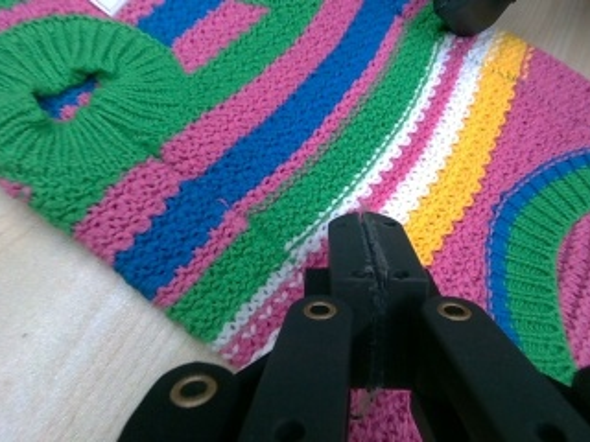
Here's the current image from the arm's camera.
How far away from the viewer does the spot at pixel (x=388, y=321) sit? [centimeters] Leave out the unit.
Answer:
7.4
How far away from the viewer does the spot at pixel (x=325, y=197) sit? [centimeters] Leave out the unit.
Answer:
12.0
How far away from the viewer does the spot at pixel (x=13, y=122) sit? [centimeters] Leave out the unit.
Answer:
11.3
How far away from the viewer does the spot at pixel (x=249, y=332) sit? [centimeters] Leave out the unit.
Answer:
10.3
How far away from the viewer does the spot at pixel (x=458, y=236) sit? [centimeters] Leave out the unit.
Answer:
11.9
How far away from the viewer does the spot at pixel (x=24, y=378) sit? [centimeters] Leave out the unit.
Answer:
10.1
